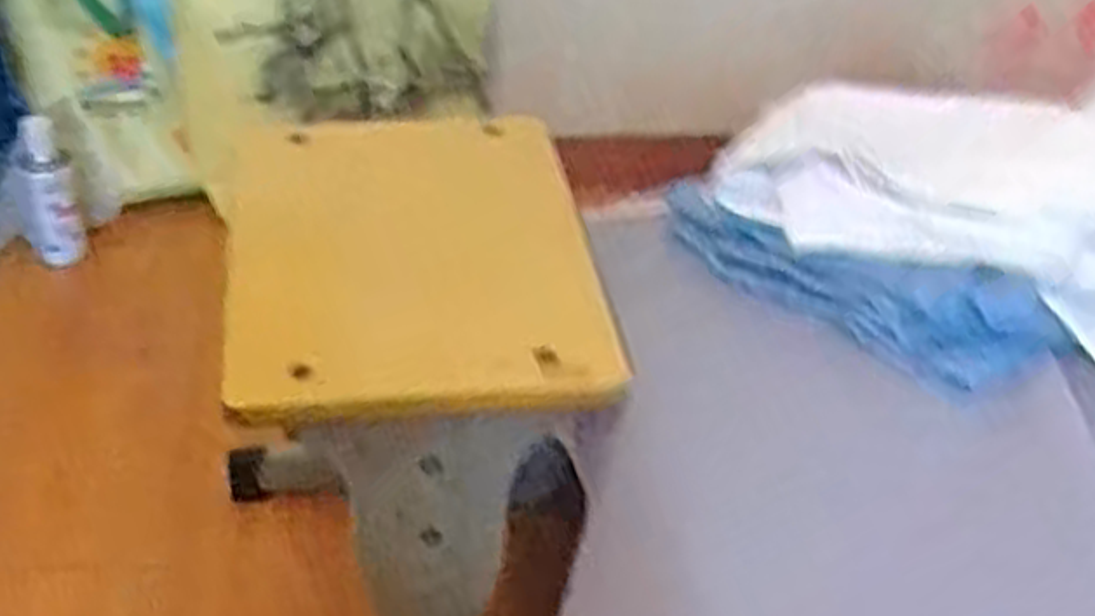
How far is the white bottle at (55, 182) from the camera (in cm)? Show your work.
Edge pixels: (27, 115), (64, 268)
Real size ≈ 18.4 cm
Apparent size = √((64 - 27)² + (268 - 115)²) = 157 px
Focal length ≈ 1250 px
Distance = focal length · real size / apparent size = 1250 · 18.4 / 157 = 146.5 cm
